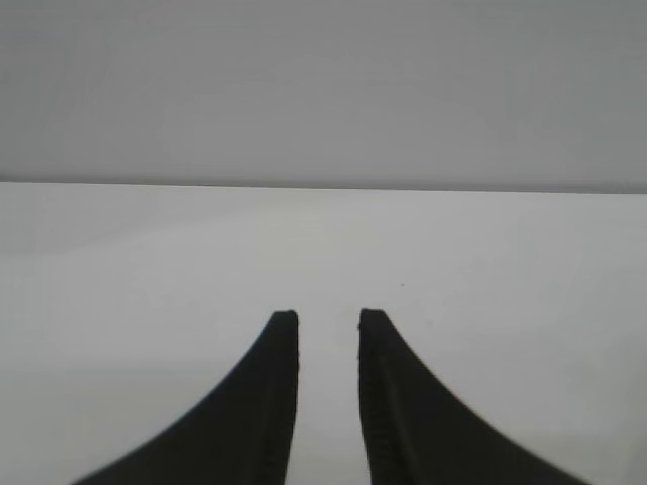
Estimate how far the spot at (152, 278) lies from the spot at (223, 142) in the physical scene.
~0.147 m

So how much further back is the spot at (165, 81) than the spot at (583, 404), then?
~0.121 m

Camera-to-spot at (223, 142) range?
~0.433 m

